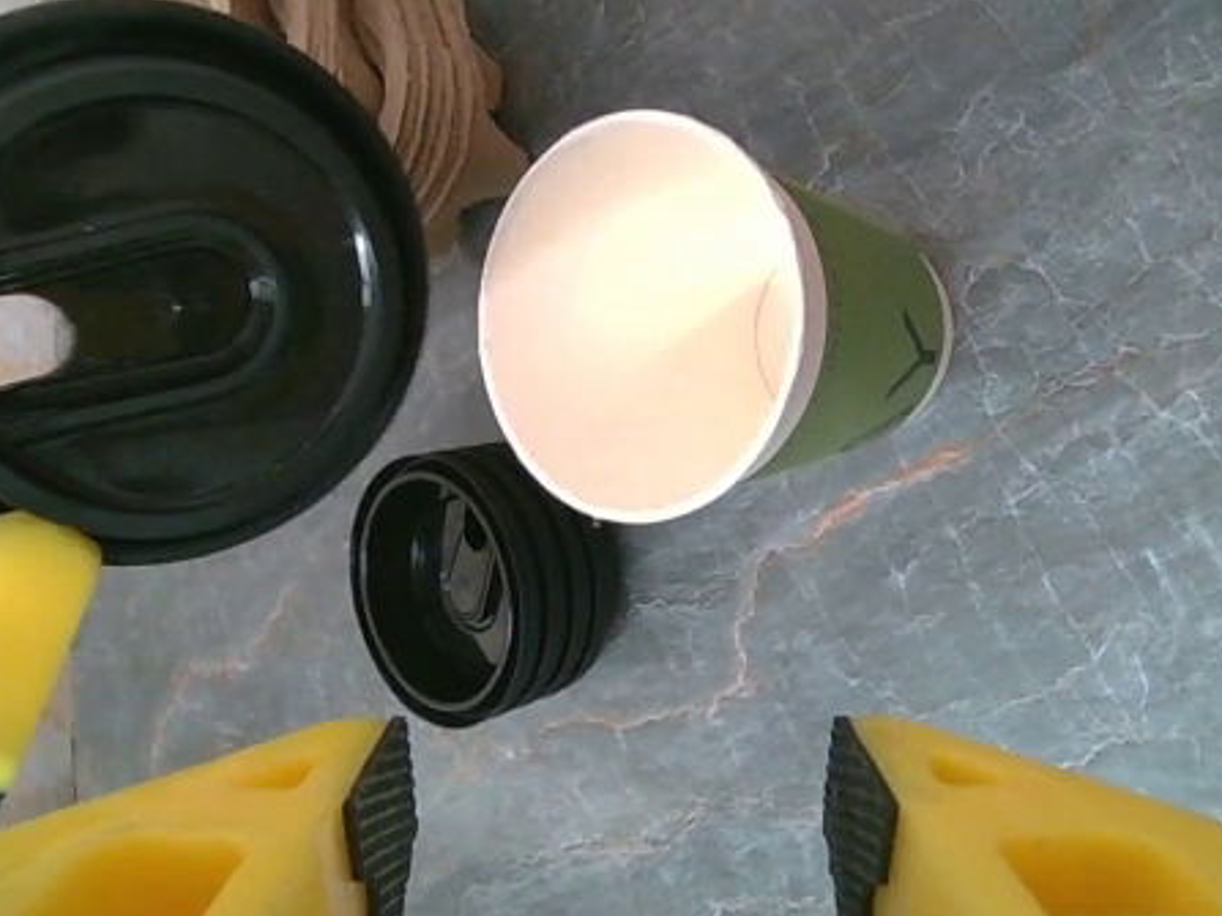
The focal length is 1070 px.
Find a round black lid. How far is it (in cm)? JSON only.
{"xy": [140, 165], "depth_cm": 16.1}
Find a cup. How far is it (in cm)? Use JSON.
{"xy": [698, 329], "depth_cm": 30.8}
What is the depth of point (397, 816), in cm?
8.8
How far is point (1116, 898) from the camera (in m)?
0.070
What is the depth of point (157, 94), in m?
0.156
